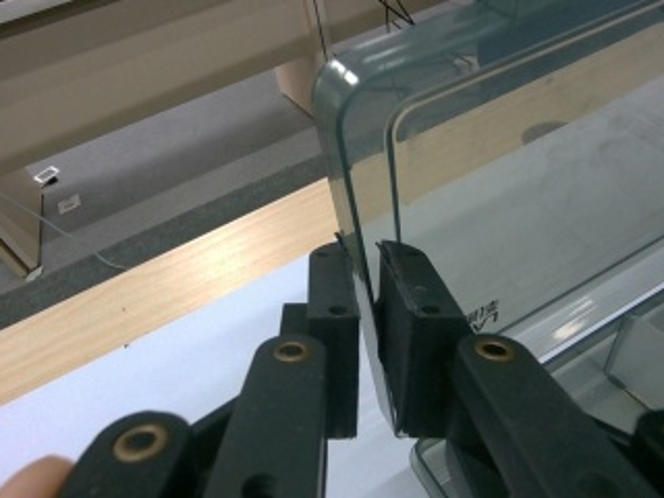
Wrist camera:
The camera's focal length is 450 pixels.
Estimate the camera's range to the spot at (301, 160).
Roughly 165 cm.
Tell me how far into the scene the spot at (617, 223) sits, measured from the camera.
Roughly 19 cm.
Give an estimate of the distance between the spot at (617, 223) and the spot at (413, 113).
Roughly 14 cm.
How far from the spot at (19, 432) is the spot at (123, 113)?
Roughly 131 cm.
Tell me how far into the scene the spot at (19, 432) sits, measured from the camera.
Roughly 23 cm.
